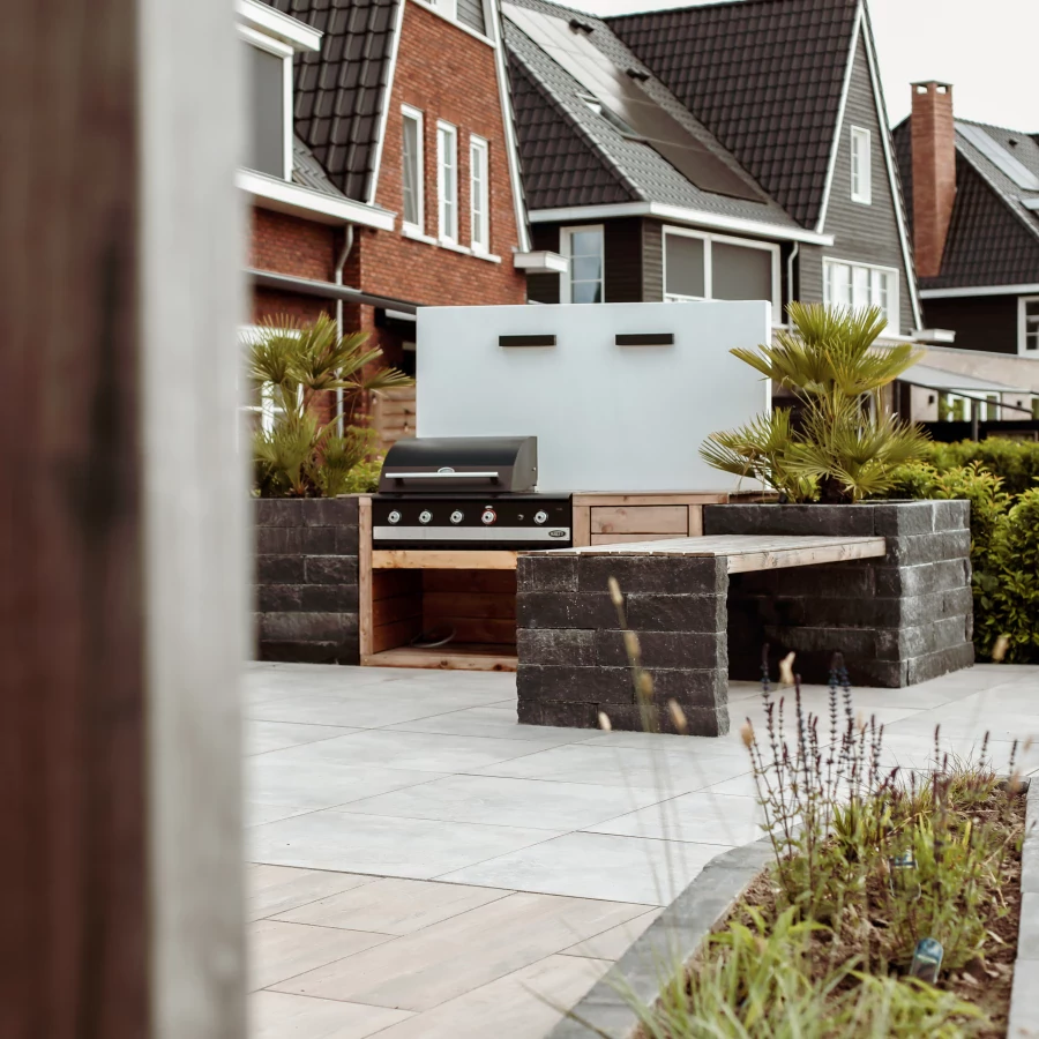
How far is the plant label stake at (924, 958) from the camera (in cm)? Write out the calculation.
Opposite edges: (932, 938), (921, 980)
True span ≈ 8.4 cm
Span in the image = sqrt((932 - 921)^2 + (980 - 938)^2) = 43 px
Focal length ≈ 1550 px
Depth = focal length * true span / span in the image = 1550 * 8.4 / 43 = 302.8 cm
